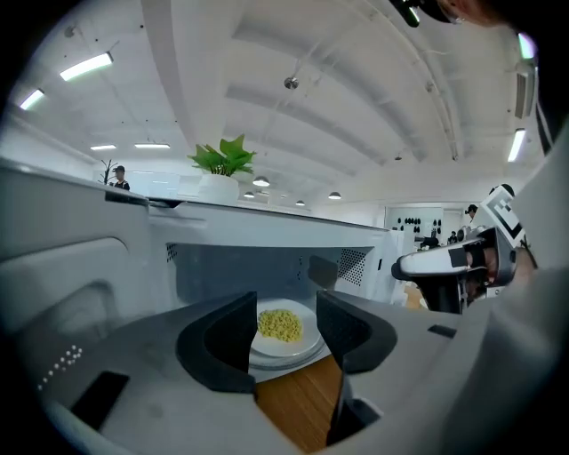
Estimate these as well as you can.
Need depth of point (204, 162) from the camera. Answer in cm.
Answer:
15
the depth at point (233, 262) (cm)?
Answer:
34
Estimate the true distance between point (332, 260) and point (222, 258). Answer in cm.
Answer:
28
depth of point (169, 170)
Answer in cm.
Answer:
326
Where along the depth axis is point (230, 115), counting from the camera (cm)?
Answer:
260
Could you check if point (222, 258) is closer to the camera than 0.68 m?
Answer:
yes
